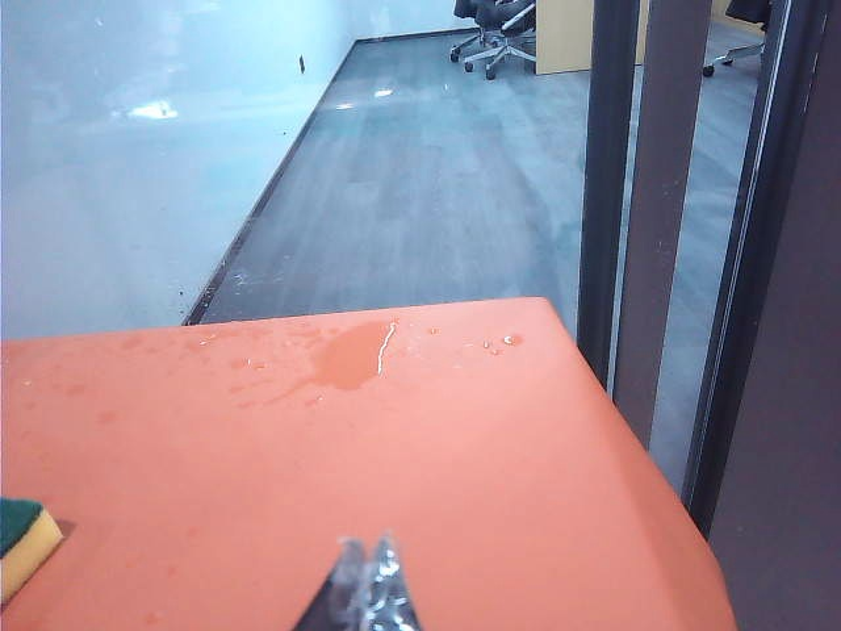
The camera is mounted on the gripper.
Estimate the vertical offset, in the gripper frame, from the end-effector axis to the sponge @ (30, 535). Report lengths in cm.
Down 17.4 cm
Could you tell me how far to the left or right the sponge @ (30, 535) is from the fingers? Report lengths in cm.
Left 19.7 cm
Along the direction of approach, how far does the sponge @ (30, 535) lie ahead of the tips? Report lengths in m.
0.135 m
